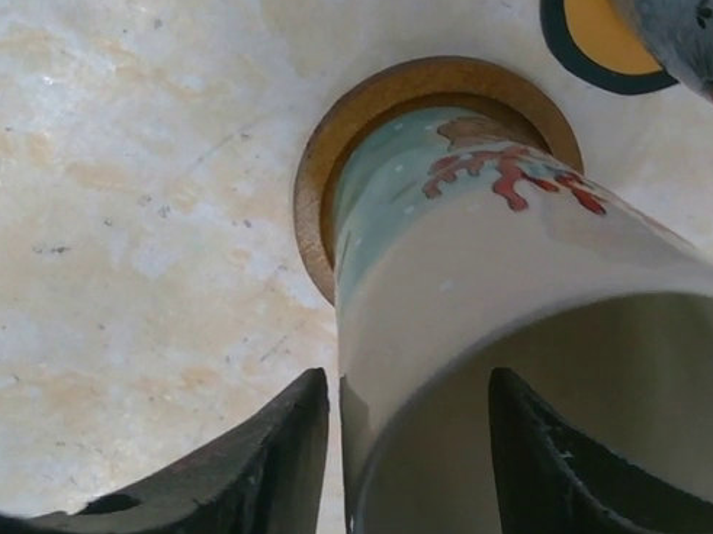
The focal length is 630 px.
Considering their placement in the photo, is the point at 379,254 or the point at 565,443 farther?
the point at 379,254

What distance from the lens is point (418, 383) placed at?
9.8cm

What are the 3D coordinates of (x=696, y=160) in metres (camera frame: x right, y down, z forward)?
(0.140, -0.044, 0.245)

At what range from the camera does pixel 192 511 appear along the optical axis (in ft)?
0.220

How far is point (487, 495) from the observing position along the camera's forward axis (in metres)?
0.147

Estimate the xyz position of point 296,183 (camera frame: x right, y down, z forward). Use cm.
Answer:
(-2.0, -2.9, 22.6)

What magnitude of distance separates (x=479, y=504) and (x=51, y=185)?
171mm

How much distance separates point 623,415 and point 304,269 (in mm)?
135

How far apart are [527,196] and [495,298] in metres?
0.037

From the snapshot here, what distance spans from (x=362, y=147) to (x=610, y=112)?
98mm

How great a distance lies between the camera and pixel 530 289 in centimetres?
9.5

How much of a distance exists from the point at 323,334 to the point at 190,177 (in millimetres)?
81

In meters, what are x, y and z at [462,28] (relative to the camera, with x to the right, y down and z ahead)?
(0.036, -0.080, 0.211)

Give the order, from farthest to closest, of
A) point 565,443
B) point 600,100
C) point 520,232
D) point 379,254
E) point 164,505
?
1. point 600,100
2. point 379,254
3. point 520,232
4. point 565,443
5. point 164,505

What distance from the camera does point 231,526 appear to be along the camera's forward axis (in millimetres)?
74

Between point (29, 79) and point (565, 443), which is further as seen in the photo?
point (29, 79)

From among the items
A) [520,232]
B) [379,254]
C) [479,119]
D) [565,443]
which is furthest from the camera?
[479,119]

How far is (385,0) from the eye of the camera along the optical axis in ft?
0.671

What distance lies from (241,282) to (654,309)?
153 millimetres

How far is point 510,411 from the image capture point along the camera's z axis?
0.116 m

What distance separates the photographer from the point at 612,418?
14.9cm

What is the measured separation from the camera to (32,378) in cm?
25.3

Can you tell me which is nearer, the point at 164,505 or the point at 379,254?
the point at 164,505
